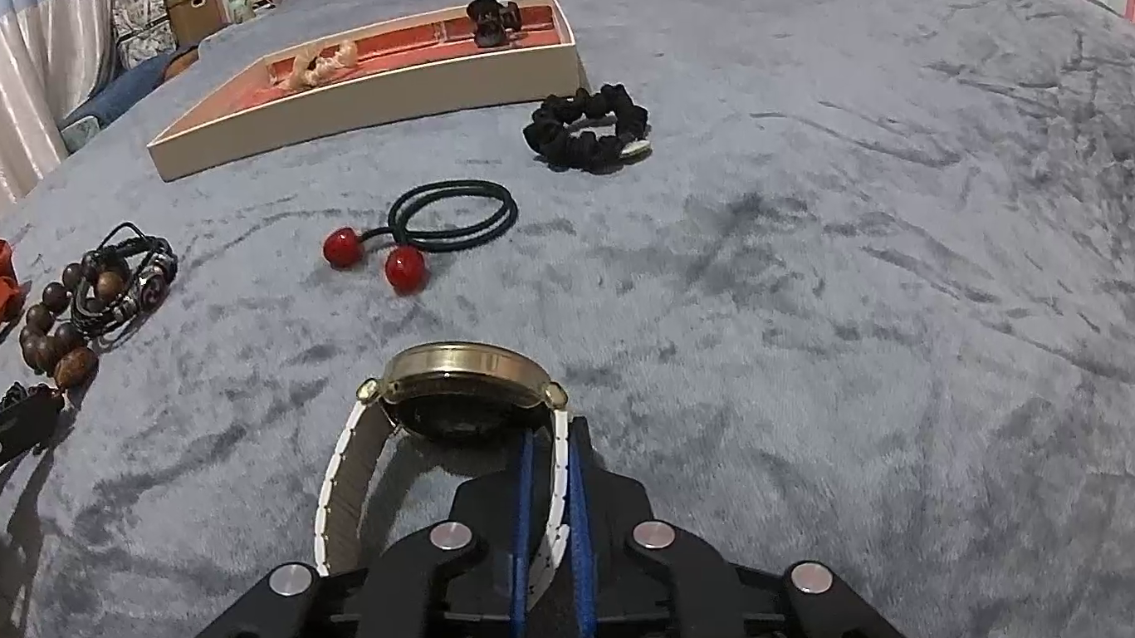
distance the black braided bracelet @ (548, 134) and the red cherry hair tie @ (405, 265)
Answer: The actual distance between the black braided bracelet @ (548, 134) and the red cherry hair tie @ (405, 265) is close to 10.5 cm.
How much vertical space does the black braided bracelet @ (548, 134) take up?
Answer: As it sits, the black braided bracelet @ (548, 134) is 1.7 cm tall.
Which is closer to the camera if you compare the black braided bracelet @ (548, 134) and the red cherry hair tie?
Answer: Of the black braided bracelet @ (548, 134) and the red cherry hair tie, the shallower in depth is the red cherry hair tie.
